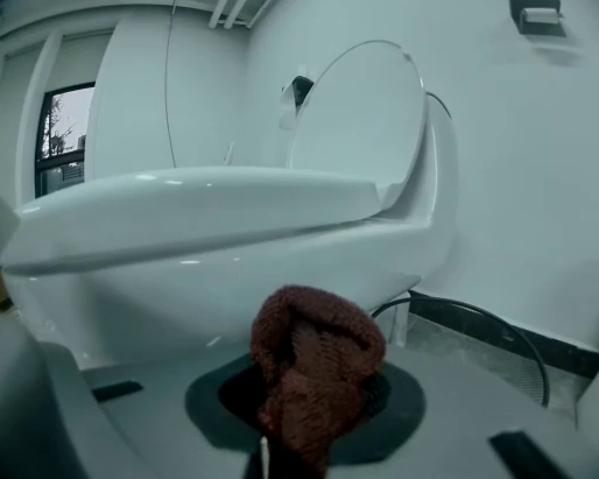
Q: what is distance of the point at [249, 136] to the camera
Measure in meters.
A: 1.52 metres
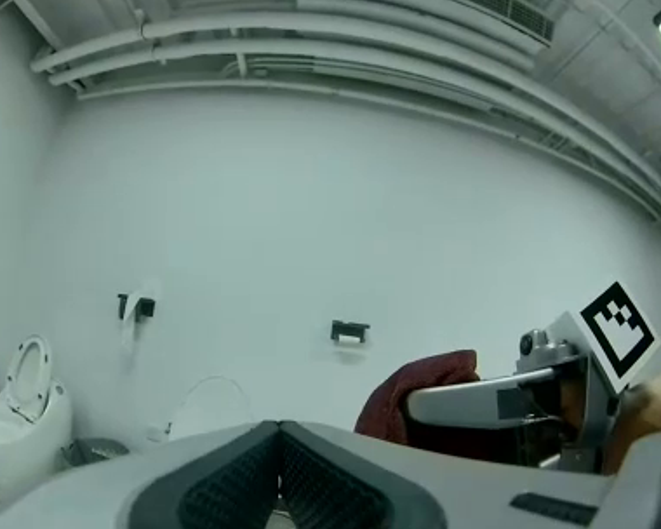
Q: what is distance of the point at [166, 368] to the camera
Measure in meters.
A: 1.14 metres
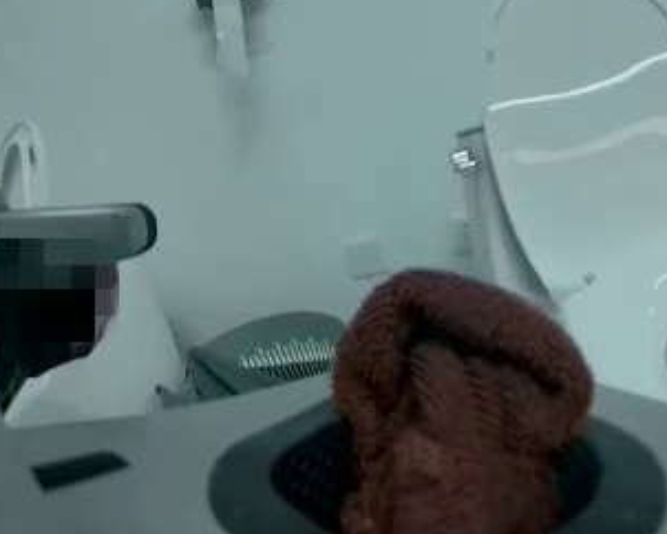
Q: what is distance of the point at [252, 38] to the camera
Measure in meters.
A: 0.66 metres
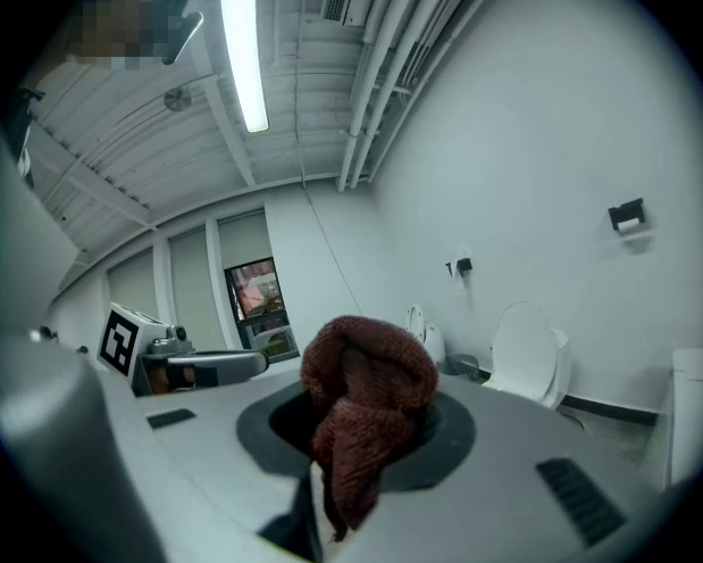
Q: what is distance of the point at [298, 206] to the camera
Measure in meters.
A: 2.16 metres
